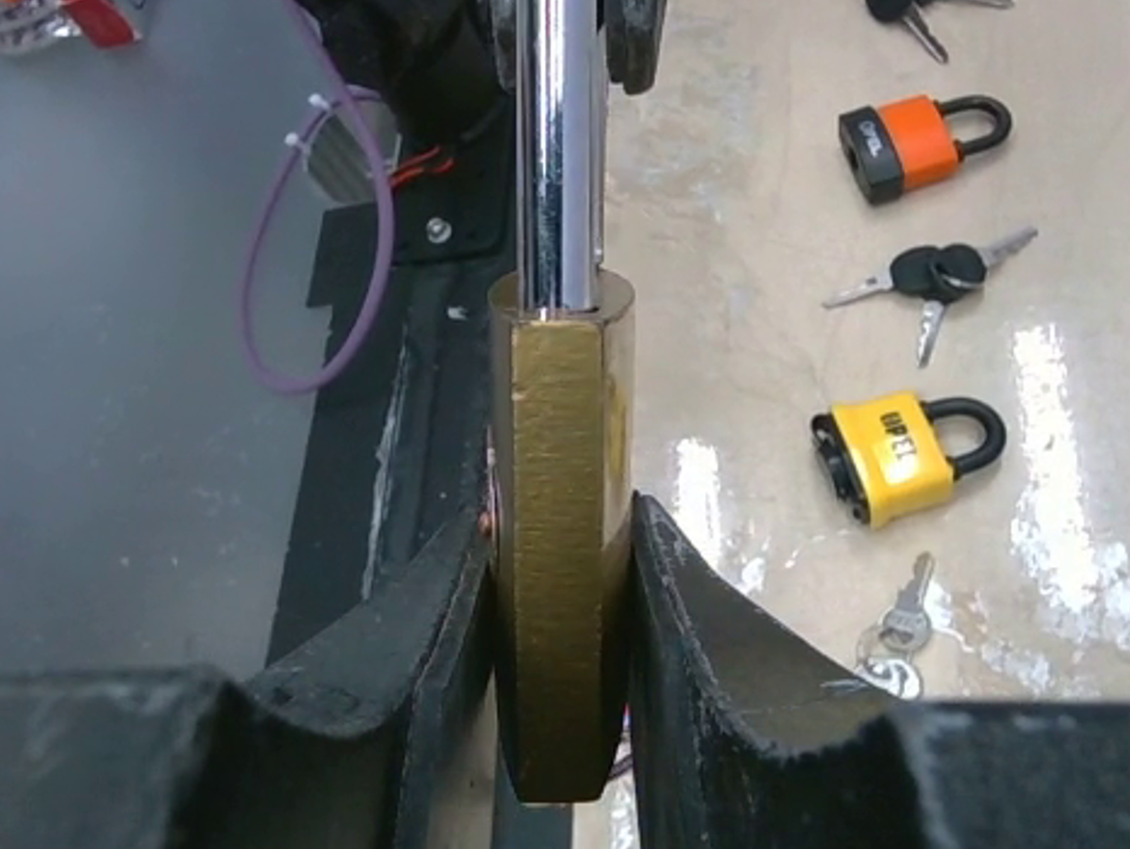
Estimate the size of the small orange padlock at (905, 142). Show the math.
Real size ≈ 7.6 cm
Edges: (849, 165), (1000, 105)
Apparent size = sqrt((1000 - 849)^2 + (165 - 105)^2) = 162 px
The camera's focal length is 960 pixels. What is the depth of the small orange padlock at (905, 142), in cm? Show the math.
Depth = focal length * real size / apparent size = 960 * 7.6 / 162 = 45.0 cm
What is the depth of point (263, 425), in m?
0.501
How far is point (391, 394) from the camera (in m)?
0.481
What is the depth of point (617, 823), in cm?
36.6
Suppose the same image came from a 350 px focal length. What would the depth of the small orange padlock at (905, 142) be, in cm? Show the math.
Depth = focal length * real size / apparent size = 350 * 7.6 / 162 = 16.4 cm
